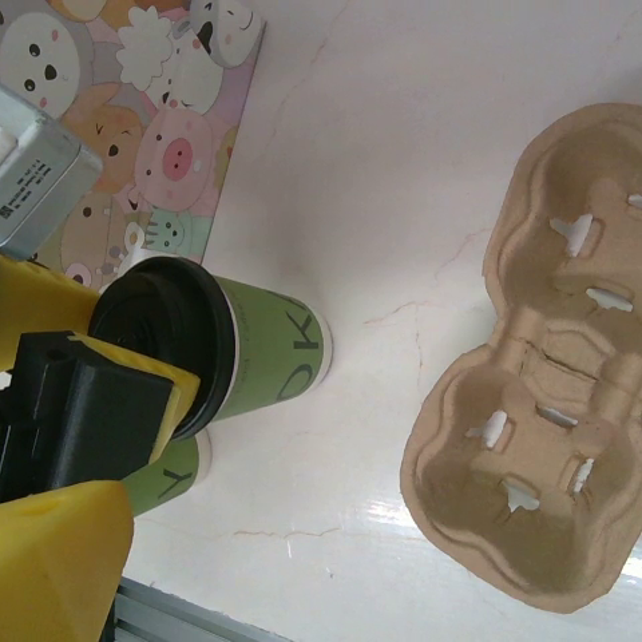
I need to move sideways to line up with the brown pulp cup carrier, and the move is 8.7 cm right.
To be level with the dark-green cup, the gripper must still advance 15.3 cm.
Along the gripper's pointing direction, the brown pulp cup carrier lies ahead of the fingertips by 11.4 cm.
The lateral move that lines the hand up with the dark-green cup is 6.2 cm left.
